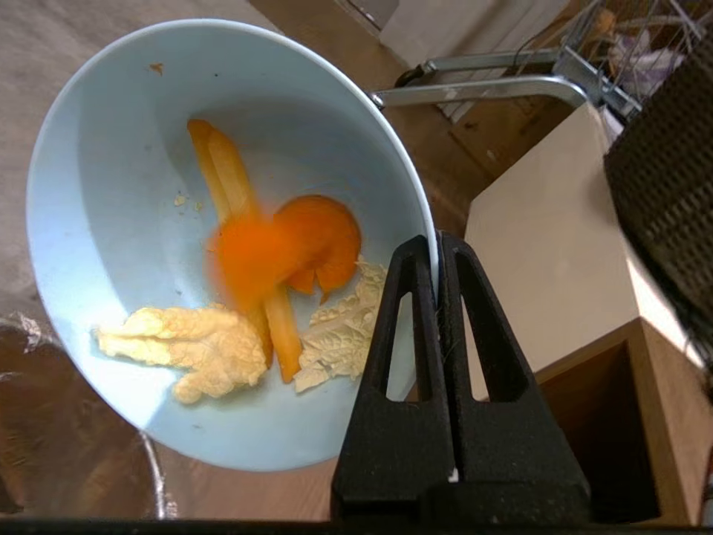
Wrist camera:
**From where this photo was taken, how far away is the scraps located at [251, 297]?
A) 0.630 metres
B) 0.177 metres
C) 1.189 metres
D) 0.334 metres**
B)

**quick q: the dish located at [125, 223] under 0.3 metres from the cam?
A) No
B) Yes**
B)

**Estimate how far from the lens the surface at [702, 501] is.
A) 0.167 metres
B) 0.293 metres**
B)

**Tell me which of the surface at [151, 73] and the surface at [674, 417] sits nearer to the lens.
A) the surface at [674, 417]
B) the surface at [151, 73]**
B)

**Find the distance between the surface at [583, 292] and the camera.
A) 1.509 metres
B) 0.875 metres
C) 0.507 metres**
C)

